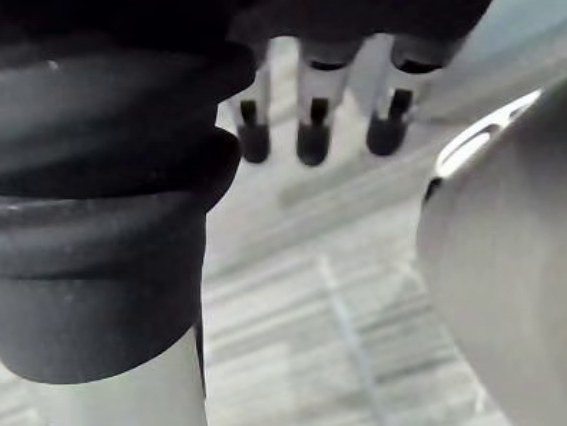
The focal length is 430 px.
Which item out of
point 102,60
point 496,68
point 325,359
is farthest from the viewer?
point 325,359

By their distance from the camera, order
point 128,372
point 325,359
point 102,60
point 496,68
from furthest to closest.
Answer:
point 325,359, point 496,68, point 128,372, point 102,60

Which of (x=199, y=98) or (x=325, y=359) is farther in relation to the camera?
(x=325, y=359)

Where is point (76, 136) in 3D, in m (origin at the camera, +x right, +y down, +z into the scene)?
(-0.023, -0.008, 0.048)

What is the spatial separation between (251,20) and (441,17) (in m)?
0.04

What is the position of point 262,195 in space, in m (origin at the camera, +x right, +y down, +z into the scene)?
(-0.035, -0.029, 0.741)

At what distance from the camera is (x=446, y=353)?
624mm

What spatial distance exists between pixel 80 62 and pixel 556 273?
0.469 feet

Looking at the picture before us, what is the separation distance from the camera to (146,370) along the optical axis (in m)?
0.07

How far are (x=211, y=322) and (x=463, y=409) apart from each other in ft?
1.41

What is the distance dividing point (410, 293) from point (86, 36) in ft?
2.13

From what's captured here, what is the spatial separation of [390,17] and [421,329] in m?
0.62

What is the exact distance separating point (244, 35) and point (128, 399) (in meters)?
0.06

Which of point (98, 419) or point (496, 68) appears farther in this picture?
point (496, 68)

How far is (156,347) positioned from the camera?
73 mm

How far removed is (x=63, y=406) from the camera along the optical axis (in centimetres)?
7.4

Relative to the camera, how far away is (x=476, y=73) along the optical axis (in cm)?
59.9

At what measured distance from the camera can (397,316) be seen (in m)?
0.65

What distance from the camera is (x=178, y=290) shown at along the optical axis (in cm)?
7.0

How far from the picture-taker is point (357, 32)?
82 millimetres

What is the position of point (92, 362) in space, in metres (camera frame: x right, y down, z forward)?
(-0.029, 0.023, 0.068)

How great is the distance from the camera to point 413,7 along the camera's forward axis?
0.252ft

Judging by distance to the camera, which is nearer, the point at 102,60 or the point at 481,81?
the point at 102,60
